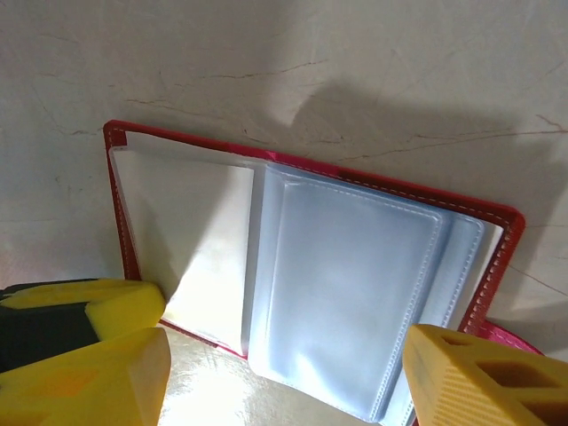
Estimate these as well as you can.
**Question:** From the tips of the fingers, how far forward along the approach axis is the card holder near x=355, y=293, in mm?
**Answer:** Approx. 31 mm

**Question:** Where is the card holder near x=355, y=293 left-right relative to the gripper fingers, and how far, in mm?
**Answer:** 25 mm to the right

